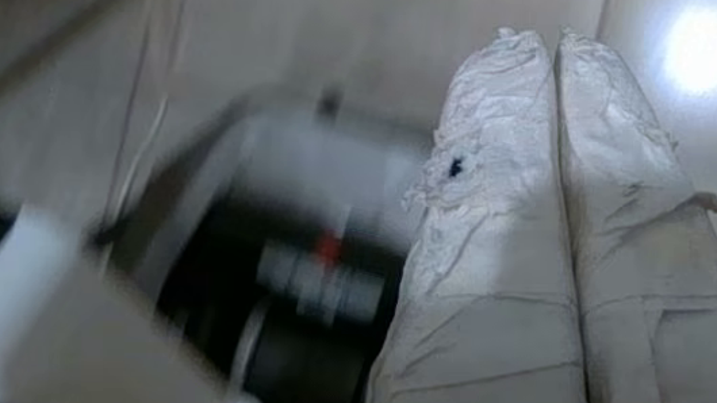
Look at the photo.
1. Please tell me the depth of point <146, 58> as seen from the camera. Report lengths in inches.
Somewhere near 46 inches.
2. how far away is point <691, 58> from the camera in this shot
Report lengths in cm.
Around 95 centimeters.
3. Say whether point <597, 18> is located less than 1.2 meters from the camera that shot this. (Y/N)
Y
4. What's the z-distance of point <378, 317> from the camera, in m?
It's 0.86 meters away.
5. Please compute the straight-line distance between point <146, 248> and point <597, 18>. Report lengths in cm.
Roughly 54 centimeters.
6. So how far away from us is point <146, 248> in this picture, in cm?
Depth: 94 centimeters.
